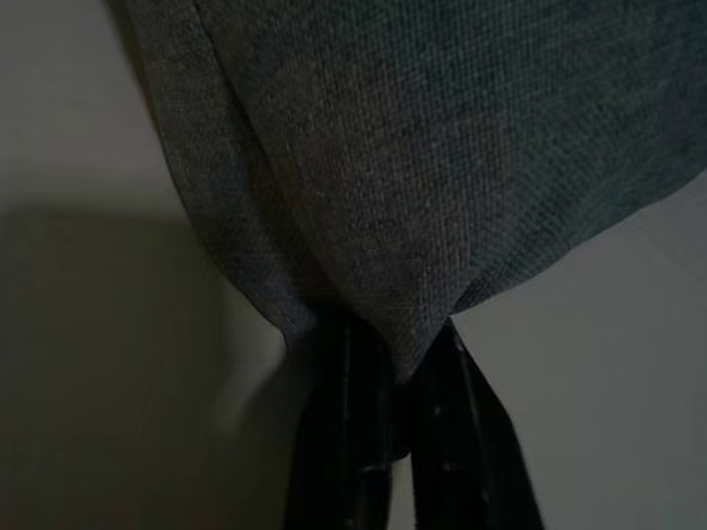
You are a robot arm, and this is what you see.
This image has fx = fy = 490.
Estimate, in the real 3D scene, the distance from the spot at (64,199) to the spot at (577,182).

3.4 in.

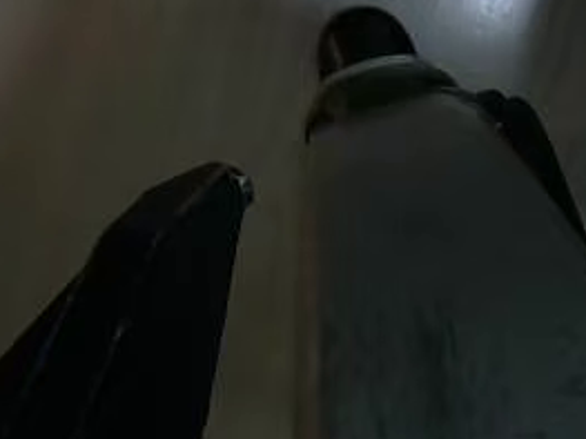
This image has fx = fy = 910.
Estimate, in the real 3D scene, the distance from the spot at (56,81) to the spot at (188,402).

22.1 in.

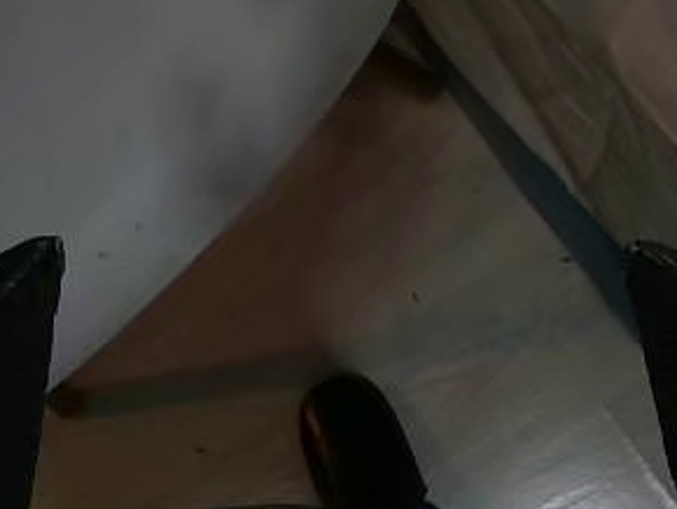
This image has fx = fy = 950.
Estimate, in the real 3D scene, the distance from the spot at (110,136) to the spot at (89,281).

1.8 in.

